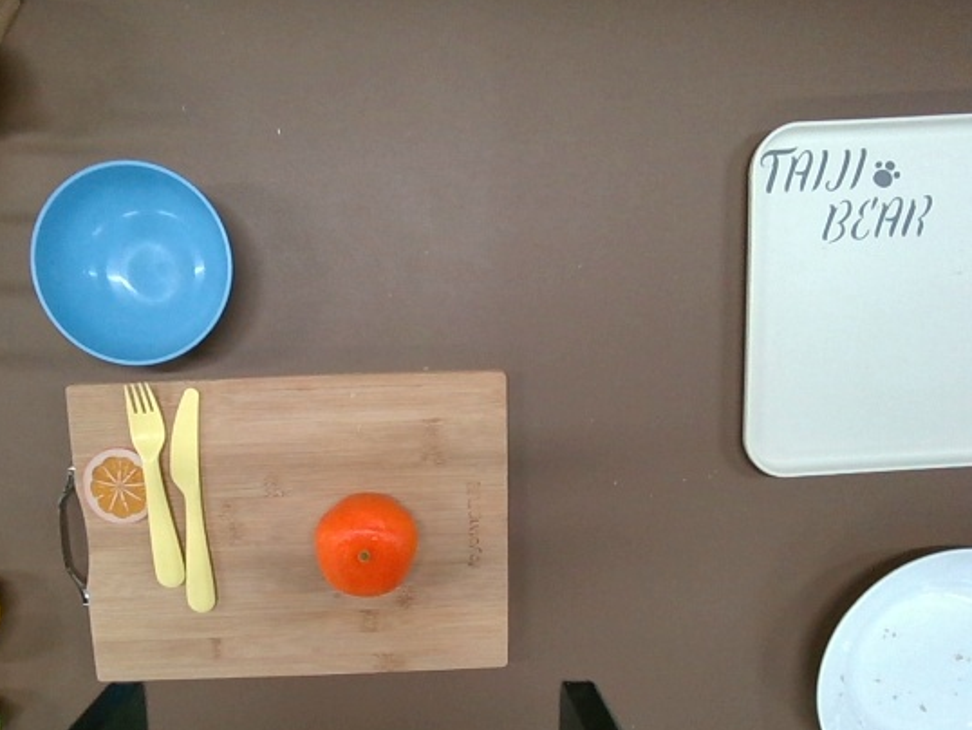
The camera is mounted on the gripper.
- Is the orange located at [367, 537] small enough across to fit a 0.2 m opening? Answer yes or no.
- yes
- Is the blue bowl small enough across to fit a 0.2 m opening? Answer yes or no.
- yes
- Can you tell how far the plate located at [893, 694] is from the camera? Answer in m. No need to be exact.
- approximately 0.59 m
